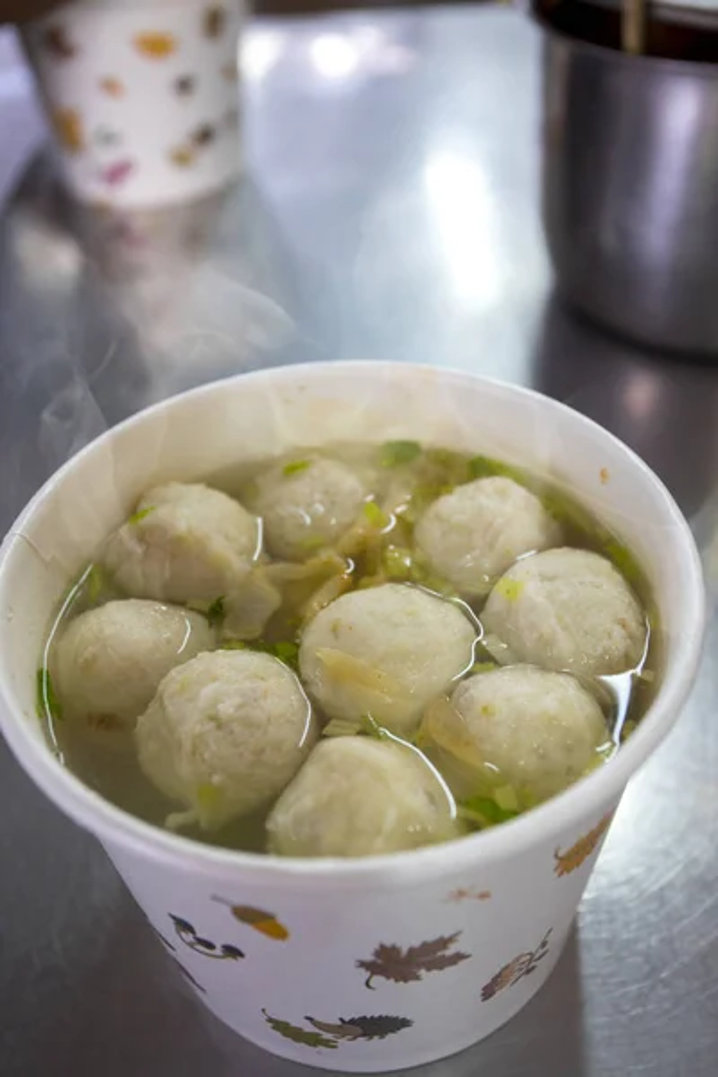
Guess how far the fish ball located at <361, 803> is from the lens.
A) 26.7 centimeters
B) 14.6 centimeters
A)
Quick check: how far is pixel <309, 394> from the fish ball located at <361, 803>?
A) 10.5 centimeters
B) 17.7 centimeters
A)
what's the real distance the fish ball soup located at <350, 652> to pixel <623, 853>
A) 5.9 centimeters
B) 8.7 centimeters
B)
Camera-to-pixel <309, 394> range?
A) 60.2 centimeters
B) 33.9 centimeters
B)
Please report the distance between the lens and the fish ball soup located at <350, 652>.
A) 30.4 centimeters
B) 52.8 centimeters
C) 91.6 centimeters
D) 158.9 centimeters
A)
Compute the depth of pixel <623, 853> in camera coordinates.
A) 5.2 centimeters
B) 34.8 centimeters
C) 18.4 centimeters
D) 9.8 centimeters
B)
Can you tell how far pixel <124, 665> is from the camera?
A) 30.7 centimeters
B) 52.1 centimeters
A)
